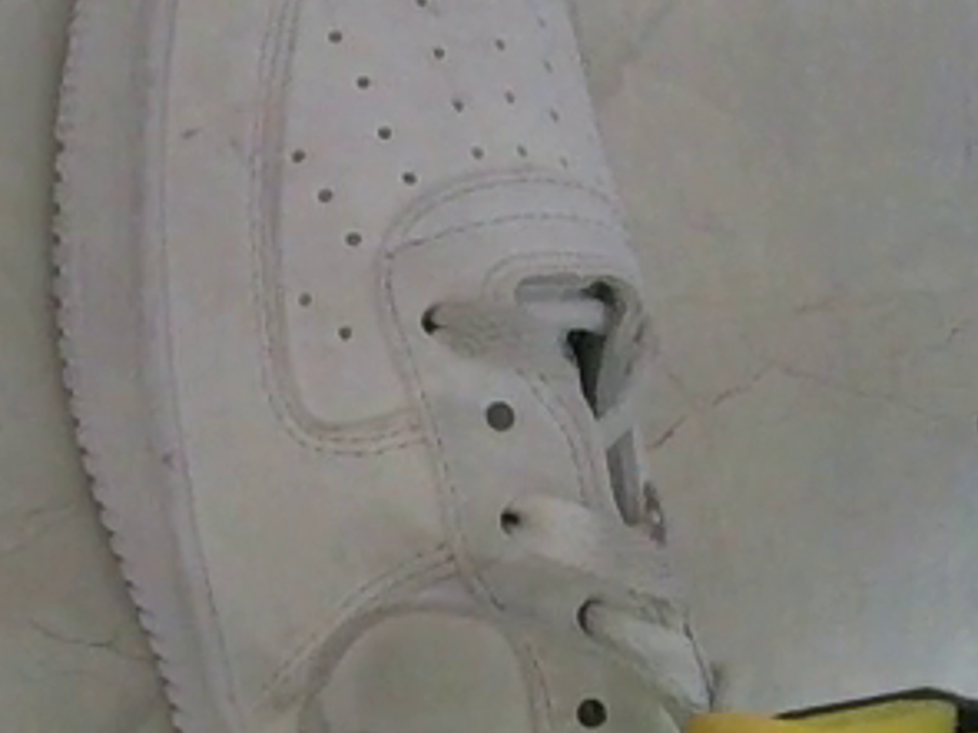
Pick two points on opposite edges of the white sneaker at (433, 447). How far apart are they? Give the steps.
True size ≈ 8.1 cm
Opposite edges: (97, 488), (627, 424)
Size in the image = sqrt((627 - 97)^2 + (488 - 424)^2) = 534 px
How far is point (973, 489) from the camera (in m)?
0.395
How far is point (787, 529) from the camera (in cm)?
33.5
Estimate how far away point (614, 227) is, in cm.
19.3
